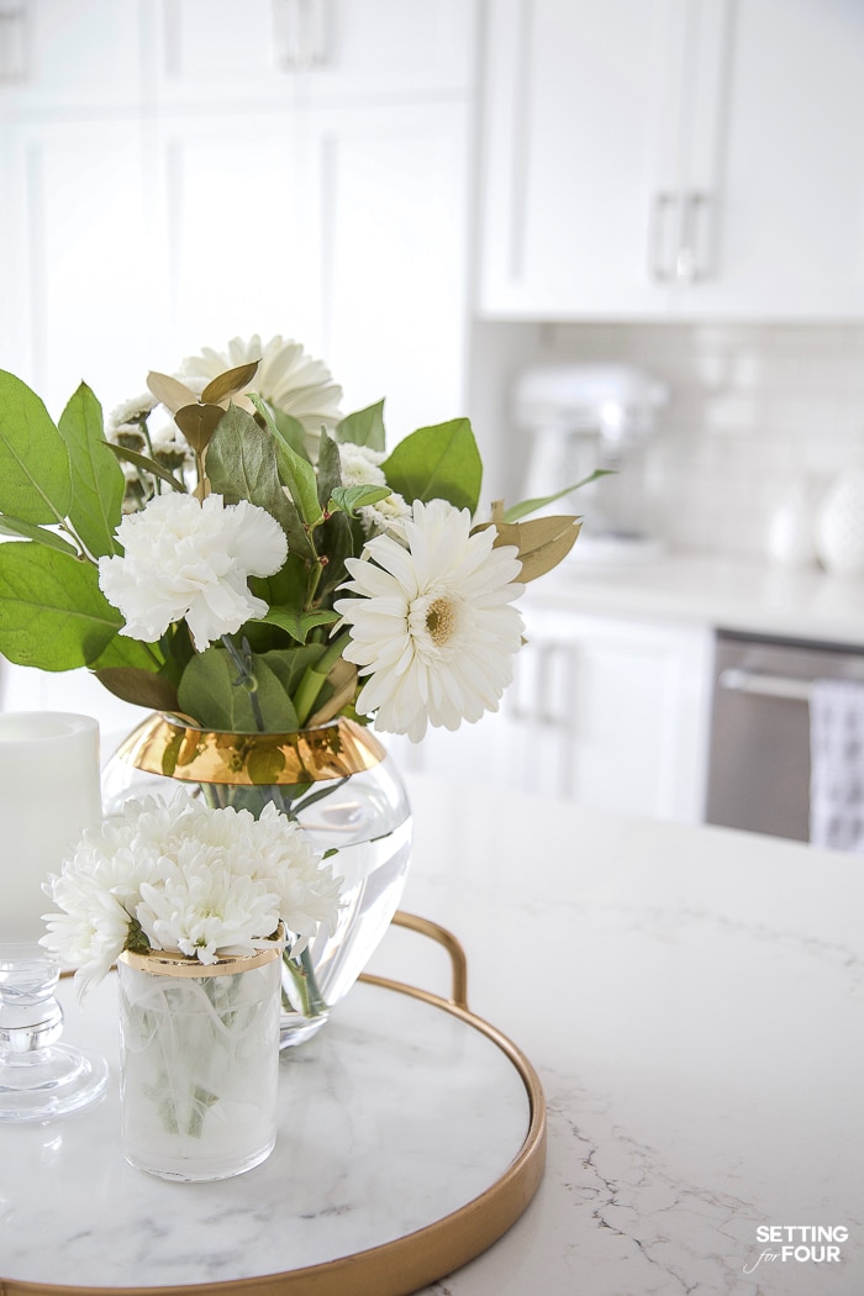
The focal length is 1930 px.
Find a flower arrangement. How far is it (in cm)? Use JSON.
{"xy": [186, 885], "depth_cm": 88.4}
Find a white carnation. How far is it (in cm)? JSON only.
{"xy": [190, 567], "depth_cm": 87.4}
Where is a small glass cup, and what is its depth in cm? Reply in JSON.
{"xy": [200, 1063], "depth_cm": 91.0}
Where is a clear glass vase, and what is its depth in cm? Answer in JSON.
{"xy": [328, 815], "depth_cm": 102.8}
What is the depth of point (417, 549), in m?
0.911
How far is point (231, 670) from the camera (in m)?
0.985
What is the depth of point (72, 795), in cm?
99.9
